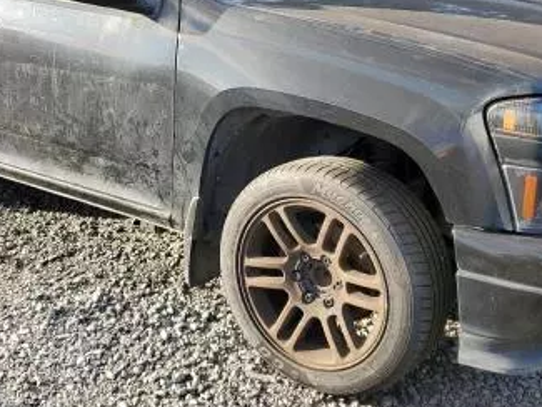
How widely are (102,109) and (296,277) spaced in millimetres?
996

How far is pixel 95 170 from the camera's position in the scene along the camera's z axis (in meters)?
3.57

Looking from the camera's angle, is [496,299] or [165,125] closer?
[496,299]

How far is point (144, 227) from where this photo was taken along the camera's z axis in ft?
14.5

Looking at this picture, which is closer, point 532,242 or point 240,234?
point 532,242

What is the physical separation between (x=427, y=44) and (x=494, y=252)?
2.27ft

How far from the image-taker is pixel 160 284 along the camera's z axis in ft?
12.6

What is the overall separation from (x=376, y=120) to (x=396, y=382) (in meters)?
0.89

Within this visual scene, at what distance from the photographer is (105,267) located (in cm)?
398

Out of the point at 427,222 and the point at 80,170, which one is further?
the point at 80,170

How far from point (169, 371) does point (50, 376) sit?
415 millimetres

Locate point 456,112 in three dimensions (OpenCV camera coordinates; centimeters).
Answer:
(55, -27, 270)

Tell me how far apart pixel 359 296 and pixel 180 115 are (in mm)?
892

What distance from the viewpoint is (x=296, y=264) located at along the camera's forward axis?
314cm

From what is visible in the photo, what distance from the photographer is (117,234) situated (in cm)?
434

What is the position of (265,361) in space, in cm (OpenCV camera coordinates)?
(-2, 57, 332)

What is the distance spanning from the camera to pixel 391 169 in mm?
3331

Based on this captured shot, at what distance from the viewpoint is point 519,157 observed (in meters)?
2.66

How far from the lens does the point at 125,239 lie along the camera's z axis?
429 cm

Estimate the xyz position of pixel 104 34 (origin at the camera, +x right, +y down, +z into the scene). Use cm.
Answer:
(-63, -64, 335)

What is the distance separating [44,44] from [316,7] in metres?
1.11
